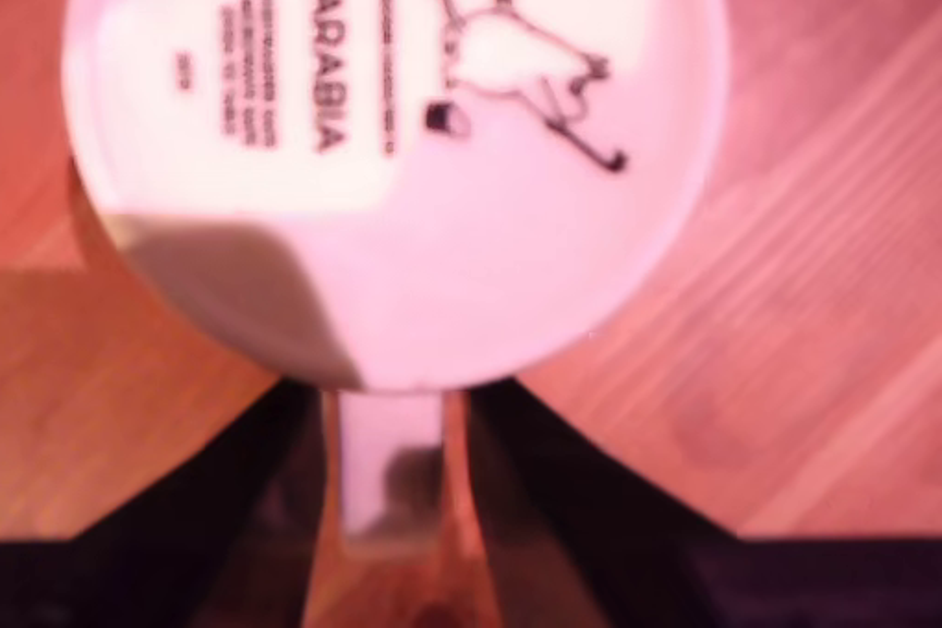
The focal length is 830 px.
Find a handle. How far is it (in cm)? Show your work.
Position in the image: (390, 471)
Endpoints: (342, 472), (440, 472)
Apparent size = 440 - 342 = 98 px
Actual size ≈ 1.3 cm
Depth = focal length × actual size / apparent size = 830 × 1.3 / 98 = 11.0 cm
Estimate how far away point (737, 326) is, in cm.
17.0
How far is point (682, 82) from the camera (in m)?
0.089
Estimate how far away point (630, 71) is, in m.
0.088
